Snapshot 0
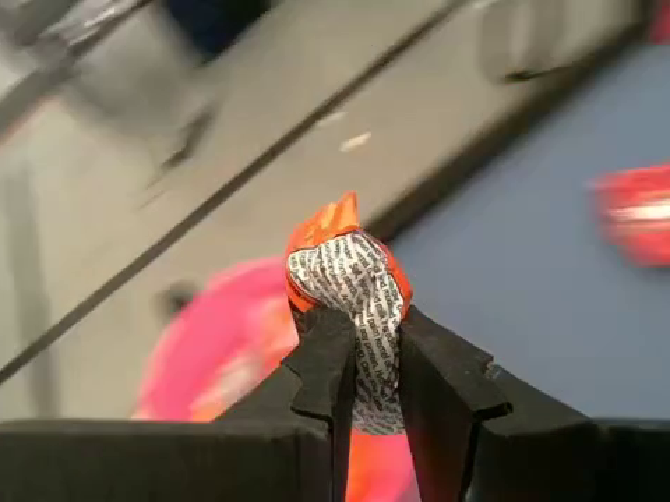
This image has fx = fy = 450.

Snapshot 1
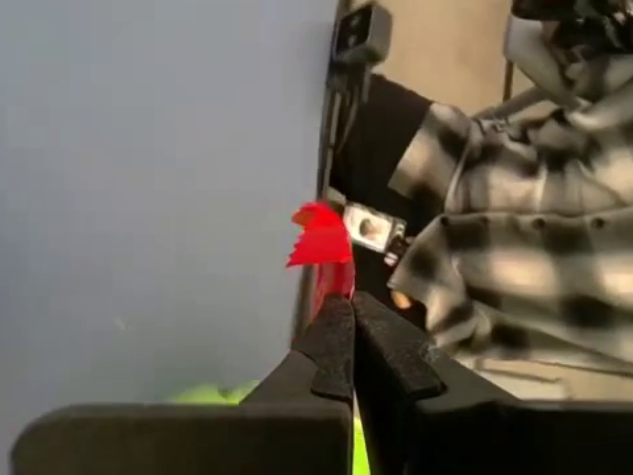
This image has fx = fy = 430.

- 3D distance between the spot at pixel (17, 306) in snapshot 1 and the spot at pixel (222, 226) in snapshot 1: 14 centimetres.
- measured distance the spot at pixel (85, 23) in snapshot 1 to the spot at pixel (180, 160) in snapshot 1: 10 centimetres.
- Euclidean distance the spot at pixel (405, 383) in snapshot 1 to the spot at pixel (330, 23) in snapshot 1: 40 centimetres.
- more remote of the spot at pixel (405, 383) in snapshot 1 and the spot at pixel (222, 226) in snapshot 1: The spot at pixel (222, 226) in snapshot 1.
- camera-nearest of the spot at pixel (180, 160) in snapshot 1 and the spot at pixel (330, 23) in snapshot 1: The spot at pixel (180, 160) in snapshot 1.
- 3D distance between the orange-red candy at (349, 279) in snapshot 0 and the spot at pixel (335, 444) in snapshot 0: 4 centimetres.
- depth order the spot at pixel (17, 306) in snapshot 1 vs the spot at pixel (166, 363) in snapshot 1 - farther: The spot at pixel (166, 363) in snapshot 1.
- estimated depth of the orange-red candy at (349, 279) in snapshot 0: 10 centimetres.
